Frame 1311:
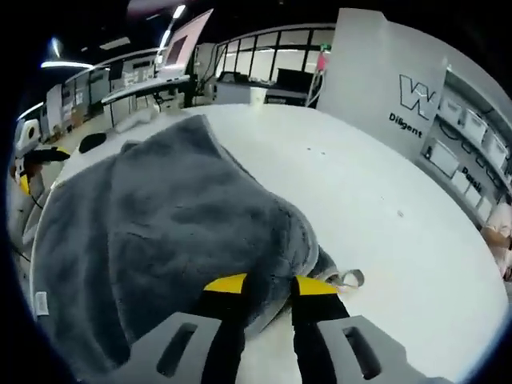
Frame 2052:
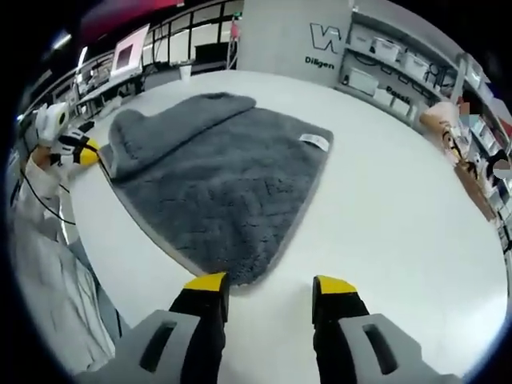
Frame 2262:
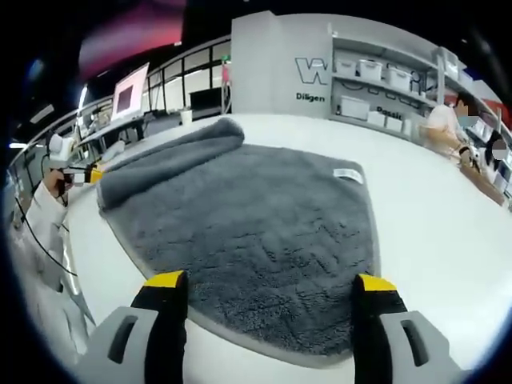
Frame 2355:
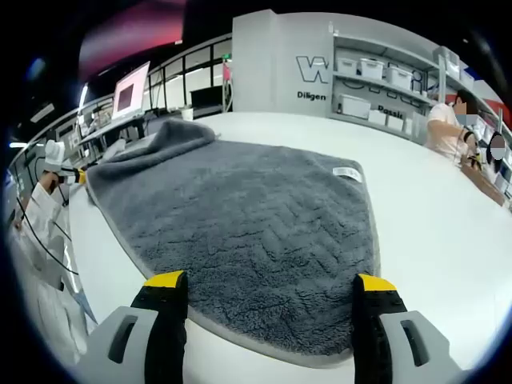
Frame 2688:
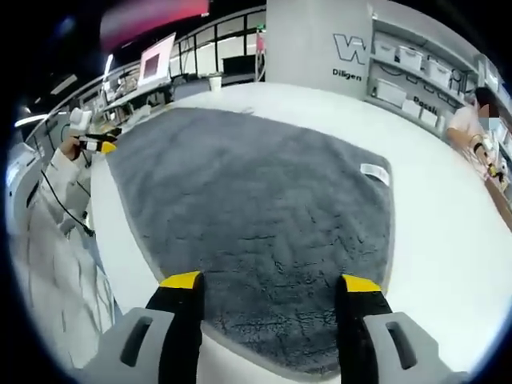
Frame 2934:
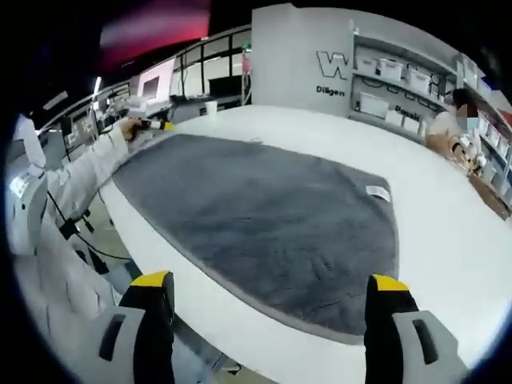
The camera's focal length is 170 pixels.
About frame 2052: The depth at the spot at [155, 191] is 167 millimeters.
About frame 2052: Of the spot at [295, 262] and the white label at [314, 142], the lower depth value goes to the spot at [295, 262].
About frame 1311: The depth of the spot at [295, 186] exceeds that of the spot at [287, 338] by 162 millimeters.
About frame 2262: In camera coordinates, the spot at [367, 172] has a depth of 276 millimeters.
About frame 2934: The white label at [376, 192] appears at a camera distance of 271 millimeters.
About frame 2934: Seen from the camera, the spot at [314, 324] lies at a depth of 116 millimeters.
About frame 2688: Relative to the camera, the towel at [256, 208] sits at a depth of 167 millimeters.
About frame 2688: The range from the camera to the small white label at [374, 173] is 211 millimeters.
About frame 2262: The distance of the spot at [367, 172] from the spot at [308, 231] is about 210 millimeters.
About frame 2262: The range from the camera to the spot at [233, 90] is 2945 millimeters.
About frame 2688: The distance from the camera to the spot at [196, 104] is 549 millimeters.
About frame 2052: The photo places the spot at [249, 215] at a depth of 160 millimeters.
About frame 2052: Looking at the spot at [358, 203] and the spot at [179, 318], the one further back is the spot at [358, 203].
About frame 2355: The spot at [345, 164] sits 288 millimeters from the camera.
